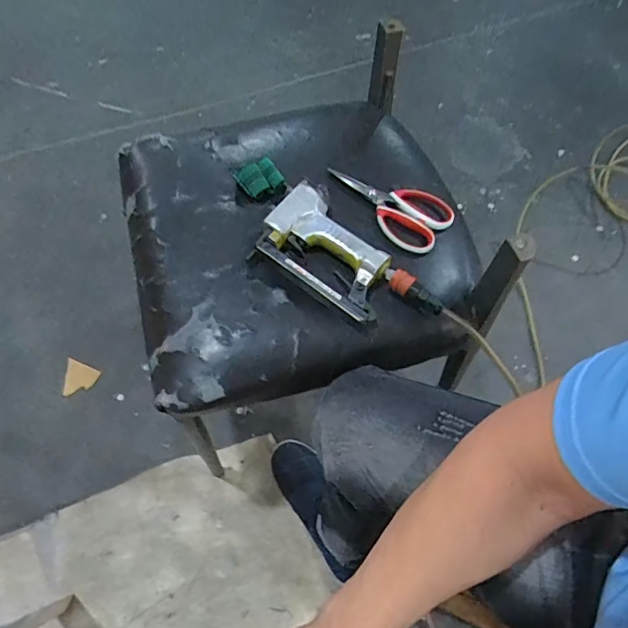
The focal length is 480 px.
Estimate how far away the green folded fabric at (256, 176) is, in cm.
69.2
